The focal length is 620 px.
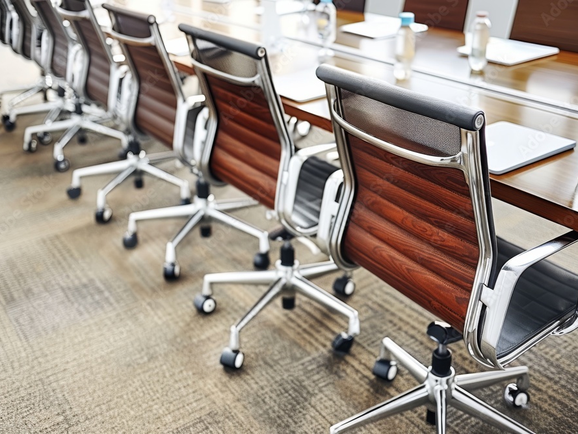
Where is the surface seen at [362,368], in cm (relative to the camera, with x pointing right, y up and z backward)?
(25, -51, -210)

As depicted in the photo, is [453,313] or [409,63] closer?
[453,313]

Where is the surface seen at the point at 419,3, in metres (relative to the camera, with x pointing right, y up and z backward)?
(0.70, 1.14, -3.33)

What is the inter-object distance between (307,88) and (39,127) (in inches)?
94.3

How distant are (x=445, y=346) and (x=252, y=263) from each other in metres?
1.14

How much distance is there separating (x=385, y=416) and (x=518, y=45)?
5.97 ft

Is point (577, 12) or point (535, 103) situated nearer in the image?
point (535, 103)

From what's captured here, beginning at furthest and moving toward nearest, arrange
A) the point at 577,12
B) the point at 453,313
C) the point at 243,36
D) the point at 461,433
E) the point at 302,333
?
1. the point at 243,36
2. the point at 577,12
3. the point at 302,333
4. the point at 461,433
5. the point at 453,313

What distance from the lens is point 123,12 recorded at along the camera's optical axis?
2.39 metres

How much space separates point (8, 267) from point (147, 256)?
593 mm

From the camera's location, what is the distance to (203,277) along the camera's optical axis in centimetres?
264

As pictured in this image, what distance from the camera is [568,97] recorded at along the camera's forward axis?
2126mm

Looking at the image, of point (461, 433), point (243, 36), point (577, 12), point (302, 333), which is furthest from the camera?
point (243, 36)

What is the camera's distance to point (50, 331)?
2.32 metres

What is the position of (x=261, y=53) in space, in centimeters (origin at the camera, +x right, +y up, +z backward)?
(-7, 44, -170)

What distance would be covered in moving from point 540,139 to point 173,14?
2871mm

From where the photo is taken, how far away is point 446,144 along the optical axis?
1191 millimetres

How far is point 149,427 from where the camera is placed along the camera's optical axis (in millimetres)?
1884

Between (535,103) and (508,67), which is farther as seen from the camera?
(508,67)

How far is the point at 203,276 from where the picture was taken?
264 cm

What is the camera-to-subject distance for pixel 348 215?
5.41ft

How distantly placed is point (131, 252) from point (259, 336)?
871 mm

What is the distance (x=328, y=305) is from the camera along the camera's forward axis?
2.20 metres
